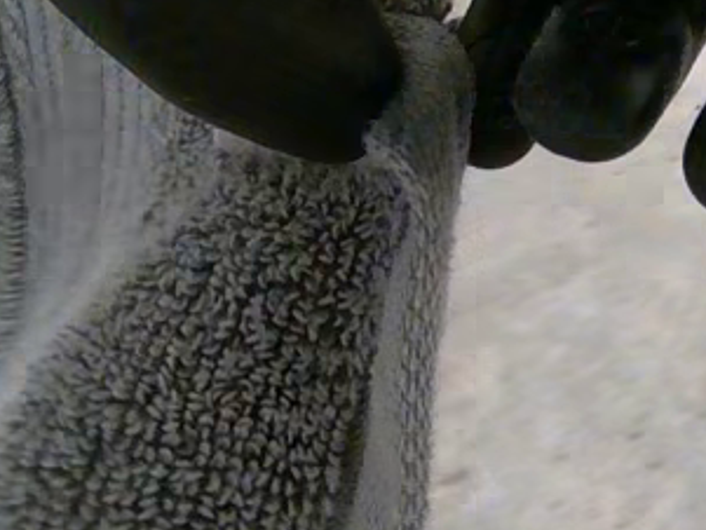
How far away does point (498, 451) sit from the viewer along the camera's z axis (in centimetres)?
53.5

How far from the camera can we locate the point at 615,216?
0.583m

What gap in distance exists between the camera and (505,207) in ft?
1.955

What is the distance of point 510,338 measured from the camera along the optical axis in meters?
0.561

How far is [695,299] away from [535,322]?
3.96 inches

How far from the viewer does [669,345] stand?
1.786 feet

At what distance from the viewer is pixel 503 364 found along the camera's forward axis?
0.555m

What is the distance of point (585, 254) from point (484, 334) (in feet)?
0.273

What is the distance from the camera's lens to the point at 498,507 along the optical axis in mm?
523

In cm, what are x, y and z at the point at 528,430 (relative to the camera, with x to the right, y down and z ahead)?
(10.4, 9.7, 53.7)

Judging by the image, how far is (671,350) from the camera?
0.543 m

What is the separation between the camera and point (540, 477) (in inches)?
20.68

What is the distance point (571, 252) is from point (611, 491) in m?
0.150

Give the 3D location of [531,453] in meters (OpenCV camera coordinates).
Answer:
(0.104, 0.109, 0.532)

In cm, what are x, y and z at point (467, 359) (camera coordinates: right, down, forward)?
(7.0, 5.7, 55.9)
